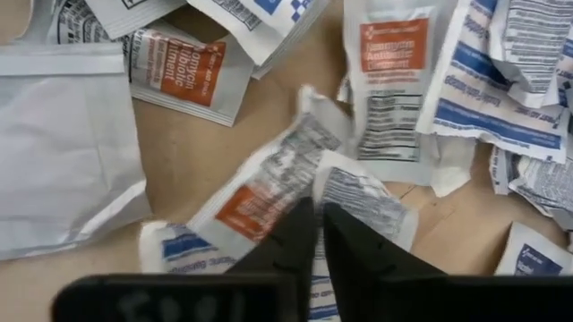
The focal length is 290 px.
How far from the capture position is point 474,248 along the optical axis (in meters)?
0.146

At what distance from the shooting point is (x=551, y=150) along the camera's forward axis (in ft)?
0.407

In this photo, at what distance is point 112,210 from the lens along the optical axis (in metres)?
0.087

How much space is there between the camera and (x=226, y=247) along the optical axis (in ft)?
0.322

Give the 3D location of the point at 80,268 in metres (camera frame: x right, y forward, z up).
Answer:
(-0.068, 0.093, -0.034)

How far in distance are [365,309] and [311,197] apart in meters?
0.046

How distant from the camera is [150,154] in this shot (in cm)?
9.0

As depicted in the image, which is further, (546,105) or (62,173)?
(546,105)

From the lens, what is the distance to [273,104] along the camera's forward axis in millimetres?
97

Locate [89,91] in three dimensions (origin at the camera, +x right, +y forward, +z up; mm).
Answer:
(-53, 76, 19)

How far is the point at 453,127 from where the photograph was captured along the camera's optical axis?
3.93 inches

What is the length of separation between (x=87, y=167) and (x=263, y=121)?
0.054m

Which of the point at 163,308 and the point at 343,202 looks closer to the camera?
the point at 163,308

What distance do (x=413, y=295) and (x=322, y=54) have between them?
78mm

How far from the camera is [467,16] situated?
0.090 m

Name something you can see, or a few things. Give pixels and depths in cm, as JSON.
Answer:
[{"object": "crumpled packet", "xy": [269, 182], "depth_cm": 9.9}]

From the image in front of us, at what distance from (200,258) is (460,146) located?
11.0 cm

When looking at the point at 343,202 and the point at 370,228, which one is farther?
the point at 343,202
